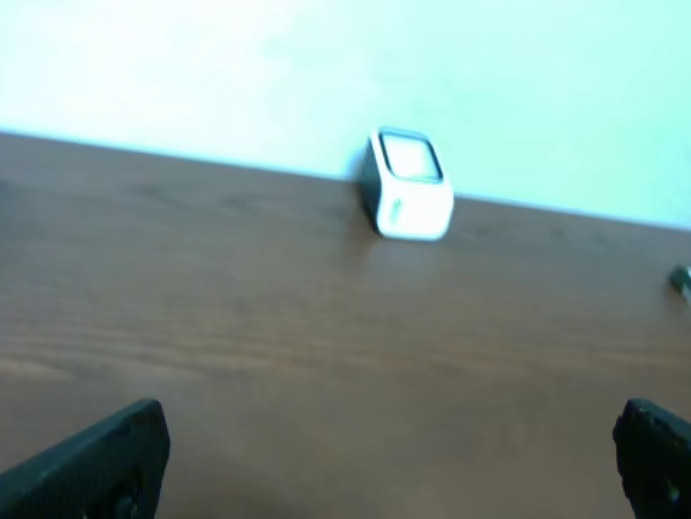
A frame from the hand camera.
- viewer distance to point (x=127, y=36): 50.1cm
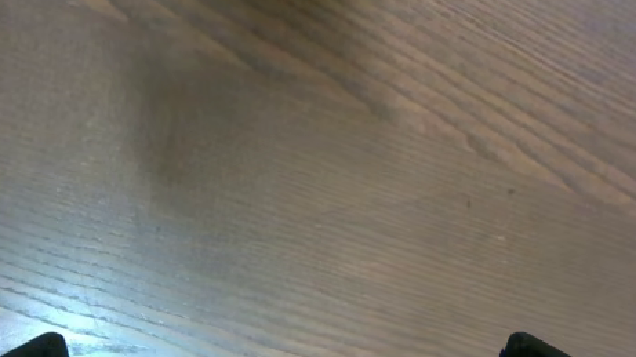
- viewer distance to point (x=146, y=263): 25.1cm
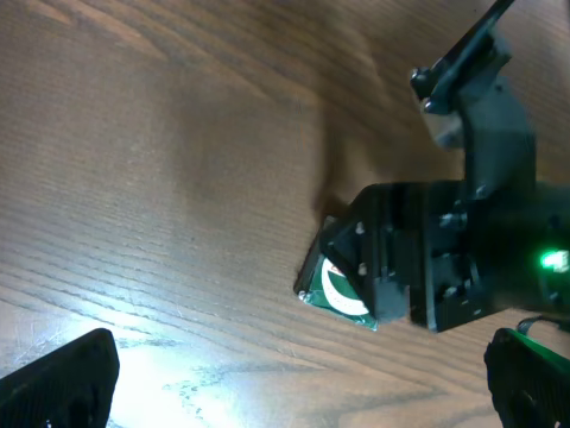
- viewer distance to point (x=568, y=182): 35.1cm
